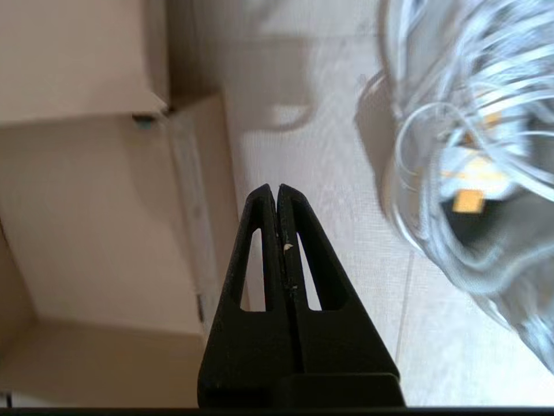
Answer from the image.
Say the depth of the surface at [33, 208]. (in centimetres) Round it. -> 45 cm from the camera.
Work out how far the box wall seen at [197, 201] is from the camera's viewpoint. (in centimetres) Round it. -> Roughly 29 cm.
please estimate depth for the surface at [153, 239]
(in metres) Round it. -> Its depth is about 0.44 m.
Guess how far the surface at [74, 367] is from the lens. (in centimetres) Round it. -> Looks like 45 cm.
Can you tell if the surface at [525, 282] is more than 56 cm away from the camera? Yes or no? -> No.
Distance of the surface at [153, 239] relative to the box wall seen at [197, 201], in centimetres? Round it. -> Straight line: 18 cm.
